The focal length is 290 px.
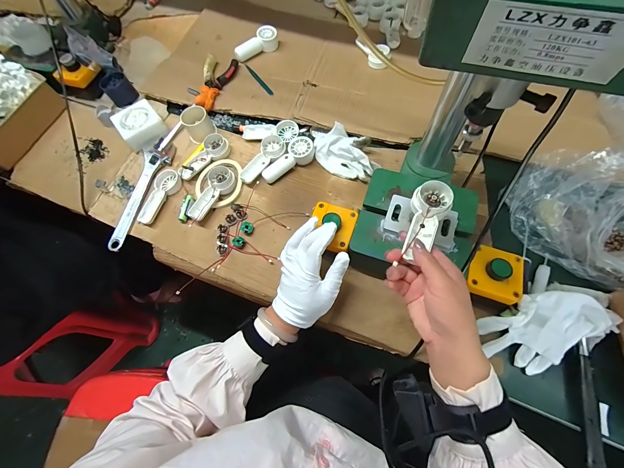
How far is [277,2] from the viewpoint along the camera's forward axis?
779 mm

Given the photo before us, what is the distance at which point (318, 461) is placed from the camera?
279 mm

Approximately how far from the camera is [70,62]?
0.603 m

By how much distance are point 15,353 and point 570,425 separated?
1.011 metres

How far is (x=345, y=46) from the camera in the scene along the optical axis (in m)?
0.693

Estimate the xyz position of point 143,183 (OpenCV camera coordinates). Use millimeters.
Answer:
(-322, -97, 546)

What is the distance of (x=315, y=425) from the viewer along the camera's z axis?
353 mm

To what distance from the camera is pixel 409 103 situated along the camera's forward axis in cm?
57.2

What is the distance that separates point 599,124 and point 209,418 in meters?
0.809

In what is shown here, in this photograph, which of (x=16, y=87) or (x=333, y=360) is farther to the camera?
(x=333, y=360)

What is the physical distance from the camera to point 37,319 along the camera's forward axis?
0.663 m

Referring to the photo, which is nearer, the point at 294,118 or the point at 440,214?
the point at 440,214

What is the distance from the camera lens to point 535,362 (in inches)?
14.81

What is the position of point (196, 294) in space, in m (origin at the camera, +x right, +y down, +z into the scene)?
(-0.452, 0.238, 1.118)

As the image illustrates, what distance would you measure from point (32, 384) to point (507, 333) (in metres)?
1.174

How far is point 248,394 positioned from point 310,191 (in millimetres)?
338

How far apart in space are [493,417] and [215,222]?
0.468 meters

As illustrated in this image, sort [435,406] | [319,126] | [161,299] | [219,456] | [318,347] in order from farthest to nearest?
1. [161,299]
2. [318,347]
3. [319,126]
4. [435,406]
5. [219,456]

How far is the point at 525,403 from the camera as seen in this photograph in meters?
0.372

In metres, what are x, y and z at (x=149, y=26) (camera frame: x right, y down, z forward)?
(-0.452, -0.577, 0.795)

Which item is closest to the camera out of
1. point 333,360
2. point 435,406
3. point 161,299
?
point 435,406

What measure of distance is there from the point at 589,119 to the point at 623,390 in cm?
46.7

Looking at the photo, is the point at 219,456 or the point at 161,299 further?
the point at 161,299
